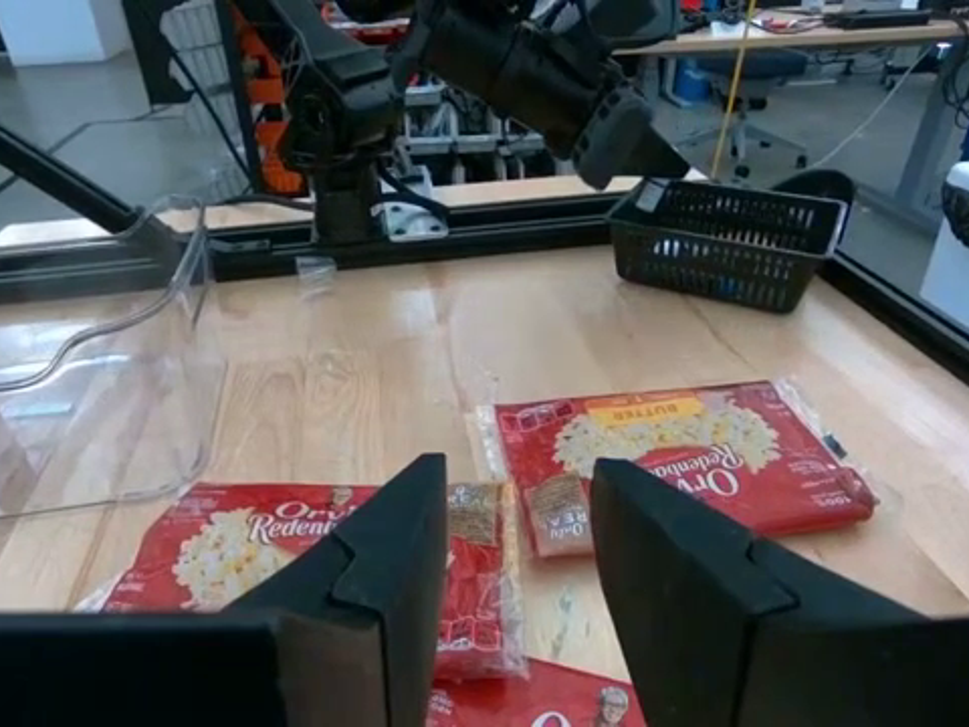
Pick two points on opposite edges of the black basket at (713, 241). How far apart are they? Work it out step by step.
Real size ≈ 14.3 cm
Edges: (612, 228), (824, 258)
Size in the image = sqrt((824 - 612)^2 + (258 - 228)^2) = 214 px
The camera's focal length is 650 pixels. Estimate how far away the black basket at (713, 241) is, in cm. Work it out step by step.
Distance = focal length * real size / size in the image = 650 * 14.3 / 214 = 43.4 cm
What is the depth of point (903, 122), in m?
3.512
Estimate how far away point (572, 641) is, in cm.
26.1
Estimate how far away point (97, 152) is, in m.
3.362
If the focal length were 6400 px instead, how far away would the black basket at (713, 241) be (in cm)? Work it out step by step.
Distance = focal length * real size / size in the image = 6400 * 14.3 / 214 = 427.7 cm
